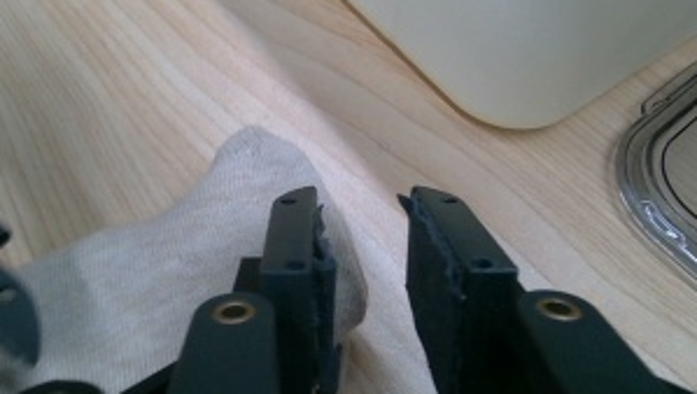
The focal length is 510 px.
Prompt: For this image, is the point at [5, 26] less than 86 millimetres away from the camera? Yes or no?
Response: No.

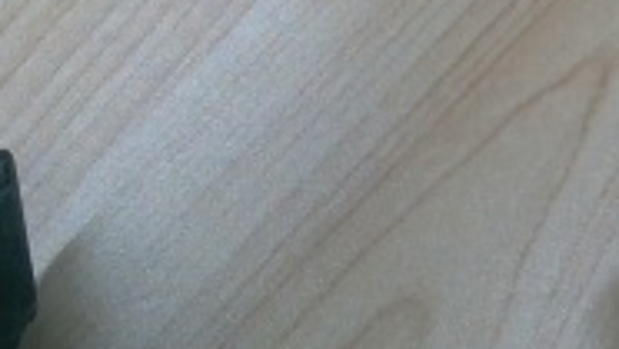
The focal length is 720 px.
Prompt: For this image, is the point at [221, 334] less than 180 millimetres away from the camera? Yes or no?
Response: Yes.

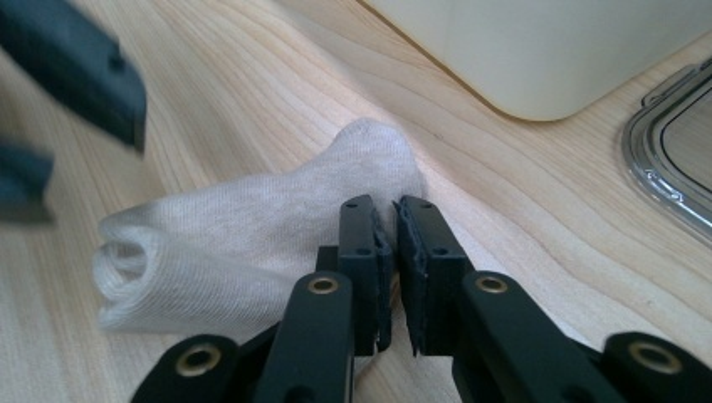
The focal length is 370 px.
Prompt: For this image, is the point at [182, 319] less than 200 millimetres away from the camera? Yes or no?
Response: Yes.

